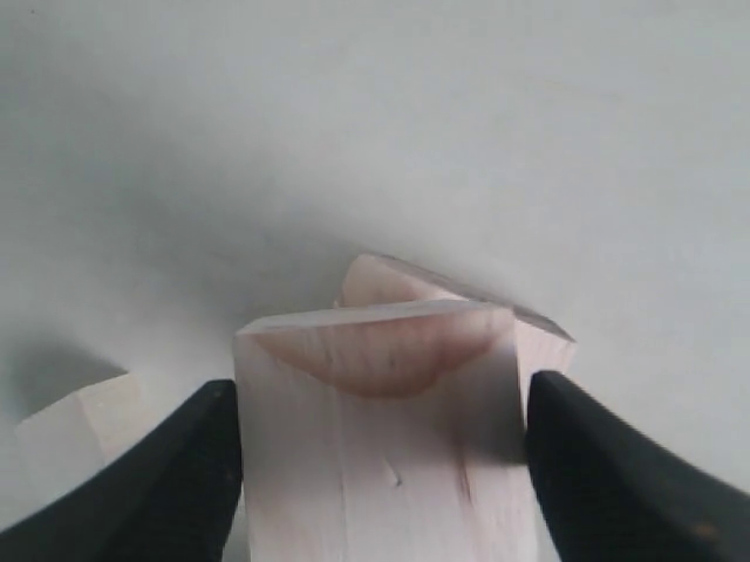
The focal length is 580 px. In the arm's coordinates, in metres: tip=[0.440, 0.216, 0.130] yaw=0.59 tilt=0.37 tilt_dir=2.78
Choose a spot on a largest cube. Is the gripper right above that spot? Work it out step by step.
Largest cube: pixel (381, 439)
Going straight down, the gripper lands at: (380, 420)
Gap right in the image ≈ 0.002 m
Gap up in the image ≈ 0.000 m
Image right, in the arm's axes = (cos(yaw), sin(yaw)) = (cos(0.59), sin(0.59)) = (0.831, 0.556)
Image up, in the arm's axes = (-sin(yaw), cos(yaw)) = (-0.556, 0.831)
Move = gap right * image right + gap up * image up = 0.002 * (0.831, 0.556) + 0.000 * (-0.556, 0.831) = (0.002, 0.001) m
Target = tip + move = (0.440, 0.216) + (0.002, 0.001) = (0.442, 0.217) m
Distance to move = sqrt(0.002^2 + 0.001^2) = 0.002 m
Lined up (within 0.02 m)? 0.002 < 0.02, so yes
